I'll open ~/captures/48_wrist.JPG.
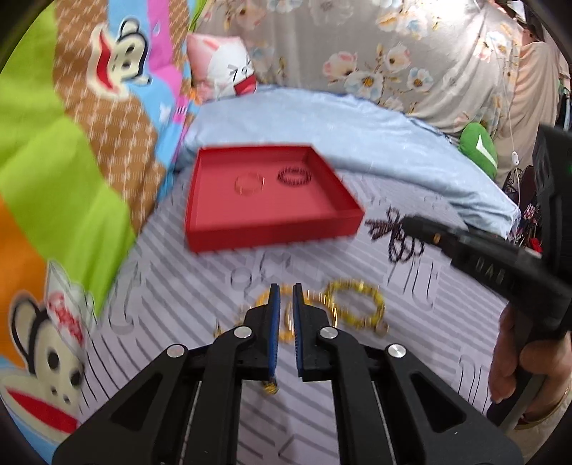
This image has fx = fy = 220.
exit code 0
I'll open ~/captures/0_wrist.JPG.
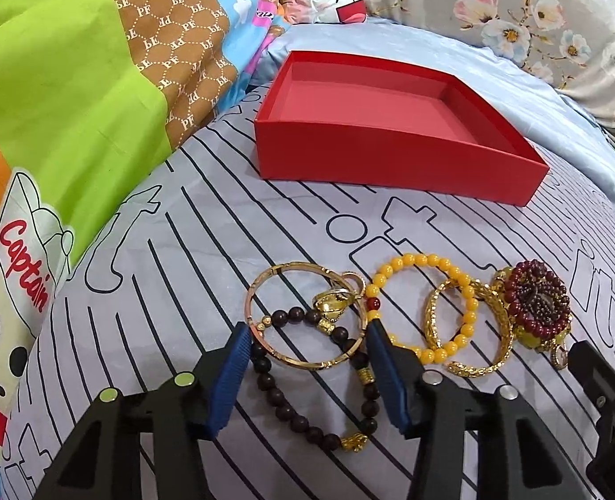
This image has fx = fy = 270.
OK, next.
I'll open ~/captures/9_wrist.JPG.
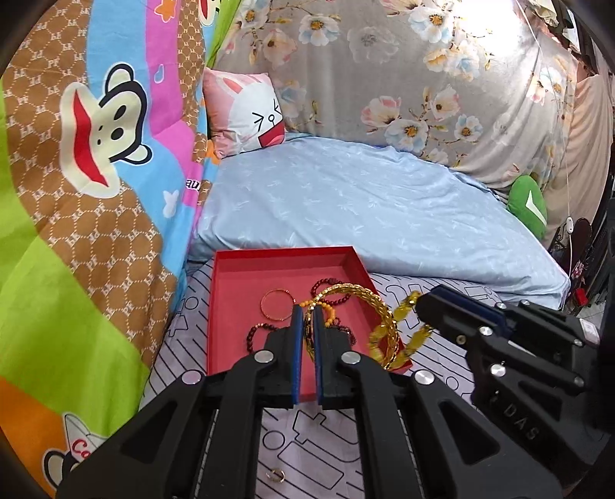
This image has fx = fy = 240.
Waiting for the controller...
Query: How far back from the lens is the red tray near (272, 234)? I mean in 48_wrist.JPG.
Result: Around 281 millimetres.
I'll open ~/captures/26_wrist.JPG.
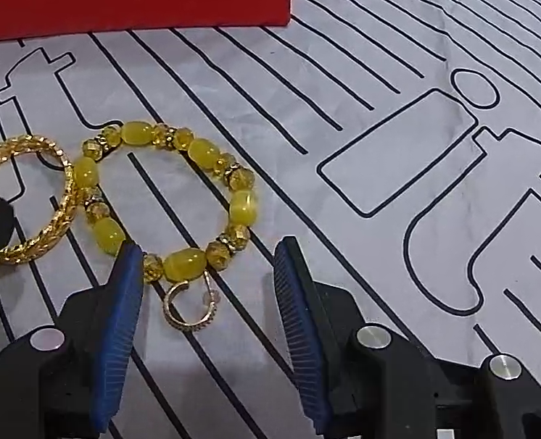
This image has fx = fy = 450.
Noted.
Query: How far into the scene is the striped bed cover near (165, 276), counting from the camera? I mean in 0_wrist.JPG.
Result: Around 142 millimetres.
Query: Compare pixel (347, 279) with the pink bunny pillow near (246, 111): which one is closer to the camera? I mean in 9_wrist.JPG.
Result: Pixel (347, 279).
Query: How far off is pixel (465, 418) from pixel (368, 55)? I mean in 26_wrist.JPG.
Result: Around 174 millimetres.
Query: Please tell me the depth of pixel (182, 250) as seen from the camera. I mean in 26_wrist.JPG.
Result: Around 153 millimetres.
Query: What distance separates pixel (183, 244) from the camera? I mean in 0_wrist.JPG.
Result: Around 155 millimetres.
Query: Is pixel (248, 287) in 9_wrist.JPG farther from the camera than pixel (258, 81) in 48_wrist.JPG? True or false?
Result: False.
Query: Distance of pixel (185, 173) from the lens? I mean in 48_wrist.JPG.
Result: Around 418 millimetres.
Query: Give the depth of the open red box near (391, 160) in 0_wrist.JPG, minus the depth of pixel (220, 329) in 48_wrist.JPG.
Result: -34 millimetres.
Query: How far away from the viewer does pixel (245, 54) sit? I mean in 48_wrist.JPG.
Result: Around 765 millimetres.
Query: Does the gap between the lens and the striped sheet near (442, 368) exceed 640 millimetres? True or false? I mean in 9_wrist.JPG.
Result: False.
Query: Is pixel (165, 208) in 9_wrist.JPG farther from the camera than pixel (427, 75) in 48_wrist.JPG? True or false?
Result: False.
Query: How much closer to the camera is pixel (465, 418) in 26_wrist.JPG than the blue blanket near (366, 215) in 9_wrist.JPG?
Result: 474 millimetres.
